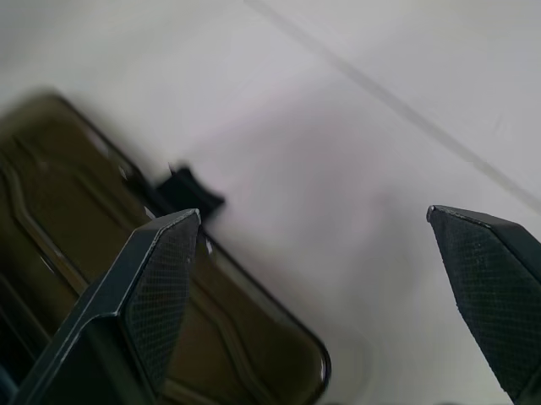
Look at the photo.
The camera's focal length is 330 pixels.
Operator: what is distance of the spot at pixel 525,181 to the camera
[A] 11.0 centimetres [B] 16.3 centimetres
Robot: B
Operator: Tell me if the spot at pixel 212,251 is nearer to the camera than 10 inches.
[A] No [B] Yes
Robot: B
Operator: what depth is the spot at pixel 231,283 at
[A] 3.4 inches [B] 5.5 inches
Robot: B
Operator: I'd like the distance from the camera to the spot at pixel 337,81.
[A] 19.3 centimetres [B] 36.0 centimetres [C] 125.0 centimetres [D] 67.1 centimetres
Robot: A
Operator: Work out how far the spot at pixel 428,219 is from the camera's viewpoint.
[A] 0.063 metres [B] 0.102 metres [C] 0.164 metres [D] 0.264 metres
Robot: B
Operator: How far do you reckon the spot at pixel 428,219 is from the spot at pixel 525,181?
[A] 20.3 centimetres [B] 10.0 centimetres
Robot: B
